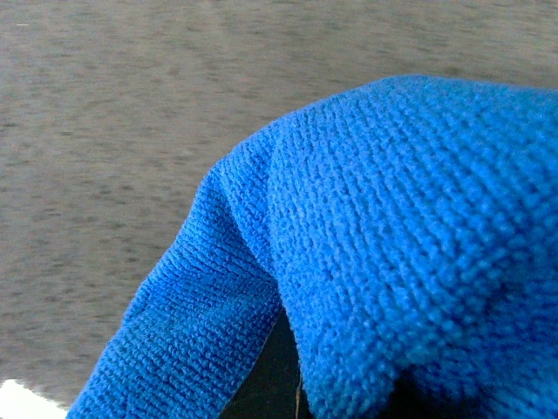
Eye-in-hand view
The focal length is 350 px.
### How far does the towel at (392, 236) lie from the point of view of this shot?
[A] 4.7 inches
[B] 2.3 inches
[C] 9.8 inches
B

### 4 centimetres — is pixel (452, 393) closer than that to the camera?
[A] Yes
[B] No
B

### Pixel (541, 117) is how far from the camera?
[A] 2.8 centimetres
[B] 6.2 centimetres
B

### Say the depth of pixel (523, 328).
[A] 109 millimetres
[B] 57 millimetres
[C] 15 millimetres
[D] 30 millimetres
B

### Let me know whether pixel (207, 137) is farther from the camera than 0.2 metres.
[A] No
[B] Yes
A

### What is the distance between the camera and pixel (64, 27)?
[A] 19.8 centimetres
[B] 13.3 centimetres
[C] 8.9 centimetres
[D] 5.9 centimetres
A

